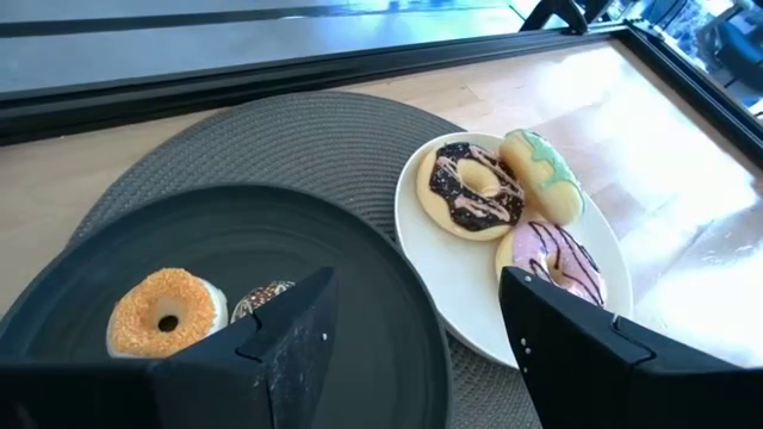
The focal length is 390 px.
Query: Does the orange donut come before or after the image centre in a left-to-right scan?
A. before B. after
Result: A
Query: Relative to the orange donut, is steering to the right a move away from or toward it?
A. away from B. toward
Result: A
